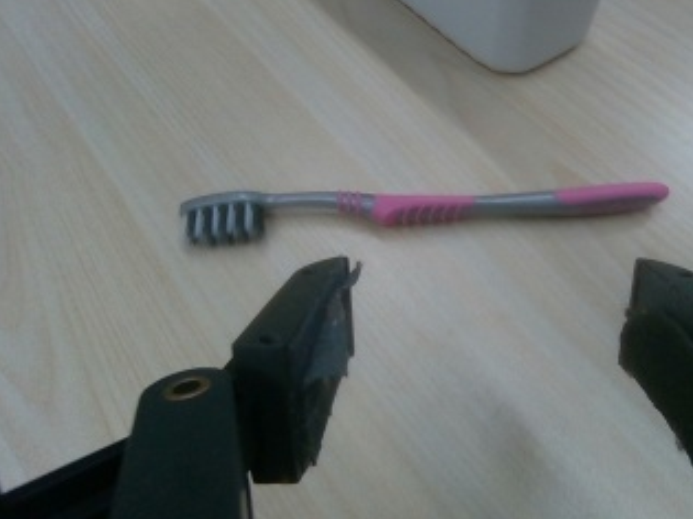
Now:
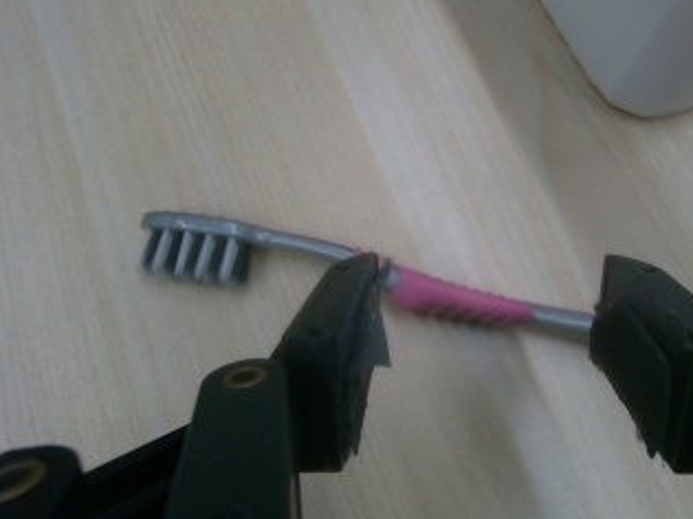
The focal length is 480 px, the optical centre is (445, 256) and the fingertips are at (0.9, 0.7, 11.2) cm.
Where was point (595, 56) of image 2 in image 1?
[472, 39]
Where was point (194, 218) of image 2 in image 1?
[217, 197]
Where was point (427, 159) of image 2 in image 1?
[374, 132]
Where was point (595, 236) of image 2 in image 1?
[509, 154]
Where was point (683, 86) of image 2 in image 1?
[537, 40]
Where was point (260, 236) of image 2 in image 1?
[268, 199]
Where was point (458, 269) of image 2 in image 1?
[415, 192]
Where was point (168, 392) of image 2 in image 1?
[224, 322]
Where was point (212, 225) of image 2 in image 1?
[231, 198]
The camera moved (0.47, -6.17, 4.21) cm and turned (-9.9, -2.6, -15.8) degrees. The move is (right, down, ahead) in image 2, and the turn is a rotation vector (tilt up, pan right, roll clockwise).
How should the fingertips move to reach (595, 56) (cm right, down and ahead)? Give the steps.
Same point in image 1: (472, 39)
Lens distortion: small
With the camera's turn undone = (472, 39) rotated by (9.9, 2.6, 15.8) degrees = (574, -50)
Parallax in y = -50 - 56 = -106 px
Pixels from centre = -50 - 256 = -306 px
Depth = (focal length * move down - pixels from centre * move ahead) / parallax = (480 * (-6.17) - (-306) * 4.21) / (-106) = (-2961.6 - (-1288.26)) / (-106) = -1673.34 / (-106) = 15.8 cm
Right of the camera = (x - centre x) * depth / focal length = (595 - 445) * 15.8 / 480 = 4.9 cm
Down from the camera = (y - centre y) * depth / focal length = (56 - 256) * 15.8 / 480 = -6.6 cm
Offset = (right, down, depth) - fingertips = (4.9, -6.6, 15.8) - (0.9, 0.7, 11.2) = (4.0, -7.3, 4.6) cm
If I closed now, would that point be between the fingertips? no
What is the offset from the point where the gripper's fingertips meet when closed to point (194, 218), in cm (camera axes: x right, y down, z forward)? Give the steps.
Same point in image 1: (217, 197)
Lens distortion: small
With the camera's turn undone = (217, 197) rotated by (9.9, 2.6, 15.8) degrees = (269, 53)
Parallax in y = 53 - 218 = -165 px
Pixels from centre = 53 - 256 = -203 px
Depth = (focal length * move down - pixels from centre * move ahead) / parallax = (480 * (-6.17) - (-203) * 4.21) / (-165) = (-2961.6 - (-854.63)) / (-165) = -2106.97 / (-165) = 12.8 cm
Right of the camera = (x - centre x) * depth / focal length = (194 - 445) * 12.8 / 480 = -6.7 cm
Down from the camera = (y - centre y) * depth / focal length = (218 - 256) * 12.8 / 480 = -1.0 cm
Offset = (right, down, depth) - fingertips = (-6.7, -1.0, 12.8) - (0.9, 0.7, 11.2) = (-7.6, -1.7, 1.6) cm
If I closed now, would that point be between the fingertips? no
